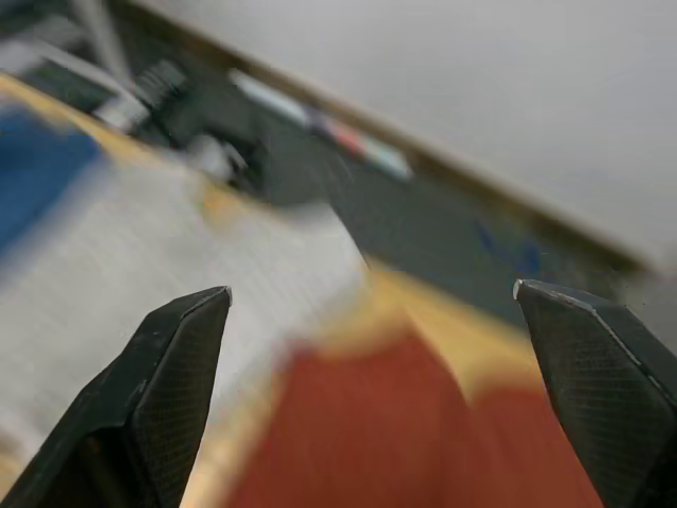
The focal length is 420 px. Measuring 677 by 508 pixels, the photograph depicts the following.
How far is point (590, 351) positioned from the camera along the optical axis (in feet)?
0.25

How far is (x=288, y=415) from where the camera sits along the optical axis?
0.716 feet

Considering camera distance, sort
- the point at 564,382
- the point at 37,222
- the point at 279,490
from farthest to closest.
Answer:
1. the point at 37,222
2. the point at 279,490
3. the point at 564,382

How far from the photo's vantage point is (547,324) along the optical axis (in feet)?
0.30

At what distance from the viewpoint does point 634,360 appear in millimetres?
64

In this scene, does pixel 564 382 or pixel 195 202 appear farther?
pixel 195 202

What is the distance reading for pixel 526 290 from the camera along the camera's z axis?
102 millimetres

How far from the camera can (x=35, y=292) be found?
243 millimetres

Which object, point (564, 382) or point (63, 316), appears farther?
point (63, 316)

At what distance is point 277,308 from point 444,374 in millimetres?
103

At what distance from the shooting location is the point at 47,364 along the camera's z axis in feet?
0.72

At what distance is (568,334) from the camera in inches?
3.26

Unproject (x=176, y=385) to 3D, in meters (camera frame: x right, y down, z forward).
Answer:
(-0.029, 0.023, 0.071)

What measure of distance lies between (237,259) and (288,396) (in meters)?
0.09

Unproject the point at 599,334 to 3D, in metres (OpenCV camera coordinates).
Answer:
(0.046, 0.014, 0.072)

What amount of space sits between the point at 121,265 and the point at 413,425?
20.0 centimetres

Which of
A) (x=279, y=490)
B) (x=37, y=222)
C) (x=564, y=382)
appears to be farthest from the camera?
(x=37, y=222)

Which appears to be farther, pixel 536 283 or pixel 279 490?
pixel 279 490

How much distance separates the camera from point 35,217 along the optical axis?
0.887 ft

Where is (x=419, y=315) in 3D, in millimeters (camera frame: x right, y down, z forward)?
(47, 38, 249)

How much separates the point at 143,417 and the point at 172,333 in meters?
0.02

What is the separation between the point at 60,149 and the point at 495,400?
1.112 ft
